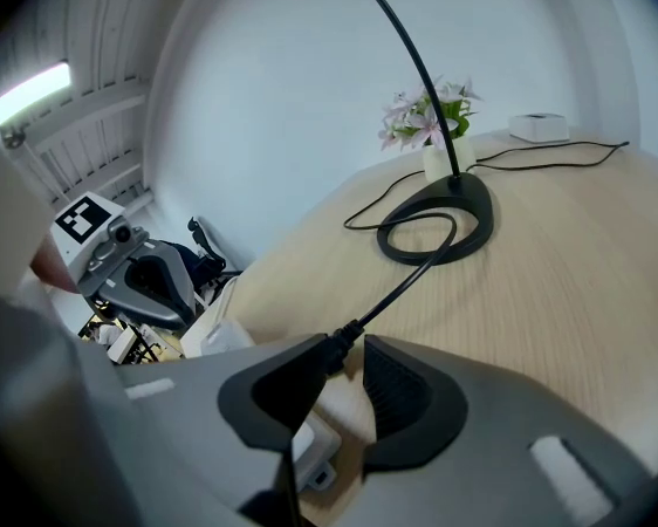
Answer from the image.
Q: What is the depth value of pixel (232, 209) in cm?
A: 169 cm from the camera.
Q: Do you think pixel (474, 301) or pixel (418, 204) is closer to the camera?
A: Pixel (474, 301).
Q: depth of pixel (218, 267)
I need it in cm.
A: The camera is 268 cm from pixel (218, 267).
Q: From the camera, how far is pixel (308, 295) in cm?
A: 22 cm or so.
Q: What is the depth value of pixel (354, 410) in cm?
A: Maybe 10 cm.
Q: Please compute the straight-line distance between pixel (232, 209) and pixel (360, 387). I need it in cm.
A: About 199 cm.
Q: Camera-to-pixel (360, 387) range in cm?
A: It's roughly 11 cm from the lens.
